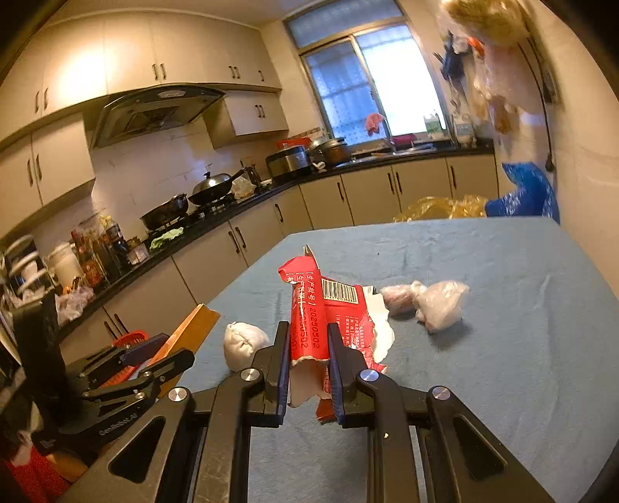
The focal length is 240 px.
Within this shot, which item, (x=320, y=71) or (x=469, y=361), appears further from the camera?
(x=320, y=71)

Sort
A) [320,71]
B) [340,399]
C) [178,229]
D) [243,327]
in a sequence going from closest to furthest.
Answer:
[340,399]
[243,327]
[178,229]
[320,71]

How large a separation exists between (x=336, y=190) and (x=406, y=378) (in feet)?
5.203

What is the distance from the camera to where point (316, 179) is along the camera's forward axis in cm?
166.0

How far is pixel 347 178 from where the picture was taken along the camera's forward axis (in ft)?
5.042

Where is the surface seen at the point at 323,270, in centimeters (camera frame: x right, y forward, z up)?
(3.2, 42.0, -0.6)

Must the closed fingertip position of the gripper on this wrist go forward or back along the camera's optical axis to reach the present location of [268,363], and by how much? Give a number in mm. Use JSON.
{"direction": "back", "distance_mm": 44}

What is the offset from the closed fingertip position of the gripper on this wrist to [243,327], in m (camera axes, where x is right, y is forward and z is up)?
(-0.069, 0.123, -0.031)

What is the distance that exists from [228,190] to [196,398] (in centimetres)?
155.0

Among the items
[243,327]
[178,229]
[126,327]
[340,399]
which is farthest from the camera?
[178,229]

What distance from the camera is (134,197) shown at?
1167 mm

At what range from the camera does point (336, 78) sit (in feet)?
5.627

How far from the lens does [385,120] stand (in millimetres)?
1568

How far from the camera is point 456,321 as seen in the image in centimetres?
20.7

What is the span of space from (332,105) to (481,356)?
2389 millimetres

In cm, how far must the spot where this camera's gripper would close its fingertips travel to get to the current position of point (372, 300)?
5.3

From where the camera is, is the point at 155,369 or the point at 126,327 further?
the point at 126,327

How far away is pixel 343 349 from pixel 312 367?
0.016 m

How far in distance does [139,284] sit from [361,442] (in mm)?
968

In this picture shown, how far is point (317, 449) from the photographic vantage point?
14.9 cm

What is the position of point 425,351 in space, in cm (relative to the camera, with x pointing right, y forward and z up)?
(11.9, 20.2, -8.4)

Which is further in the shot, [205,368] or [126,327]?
[126,327]

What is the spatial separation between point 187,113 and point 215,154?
0.497 metres

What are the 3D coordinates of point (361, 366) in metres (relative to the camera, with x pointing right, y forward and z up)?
(0.021, 0.083, -0.038)

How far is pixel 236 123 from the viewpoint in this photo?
1.509 meters

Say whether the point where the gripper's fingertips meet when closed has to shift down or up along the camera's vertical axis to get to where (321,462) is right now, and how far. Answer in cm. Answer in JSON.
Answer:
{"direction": "down", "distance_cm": 11.4}

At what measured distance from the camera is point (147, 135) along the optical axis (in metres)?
1.179
